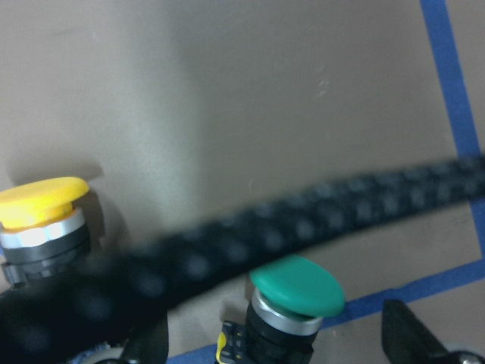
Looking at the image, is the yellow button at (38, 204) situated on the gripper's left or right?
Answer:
Left.
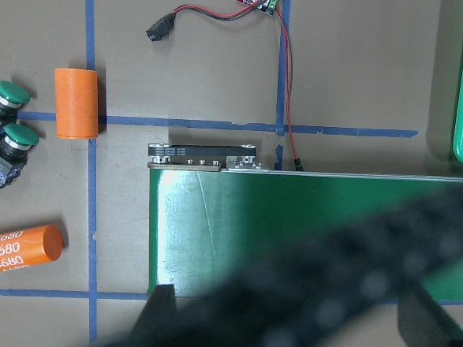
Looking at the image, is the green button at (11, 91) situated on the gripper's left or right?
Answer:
Left.
